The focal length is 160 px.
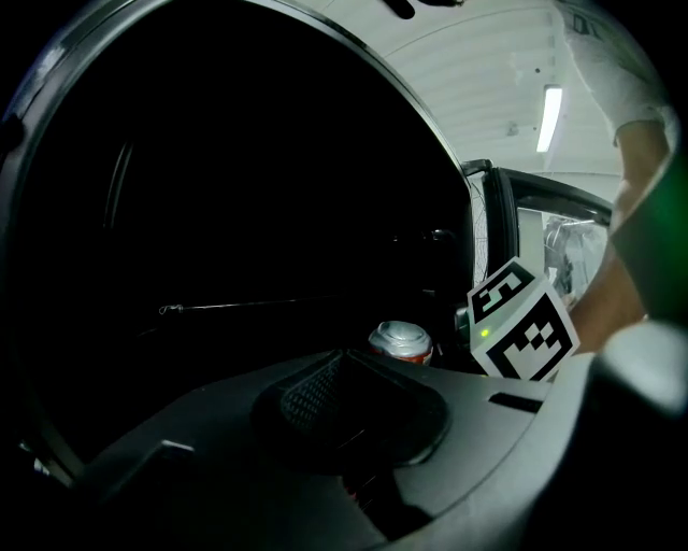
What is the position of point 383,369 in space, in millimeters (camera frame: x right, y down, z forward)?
(20, 48, 75)

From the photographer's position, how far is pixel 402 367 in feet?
0.25

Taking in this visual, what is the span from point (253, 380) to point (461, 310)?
0.16 m

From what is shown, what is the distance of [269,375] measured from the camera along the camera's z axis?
68 millimetres

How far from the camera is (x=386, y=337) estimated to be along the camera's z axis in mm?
142

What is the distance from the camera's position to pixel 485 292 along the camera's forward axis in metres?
0.11

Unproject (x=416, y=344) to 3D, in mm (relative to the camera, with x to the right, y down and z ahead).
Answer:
(65, 63, 134)

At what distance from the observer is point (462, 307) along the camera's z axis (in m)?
0.12

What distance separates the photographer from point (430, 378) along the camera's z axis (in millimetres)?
62

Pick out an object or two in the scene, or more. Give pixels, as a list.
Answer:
- long strip light (549,118)
- high panelled ceiling (485,75)

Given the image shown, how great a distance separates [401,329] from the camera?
0.15 m

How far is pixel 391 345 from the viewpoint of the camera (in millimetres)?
136
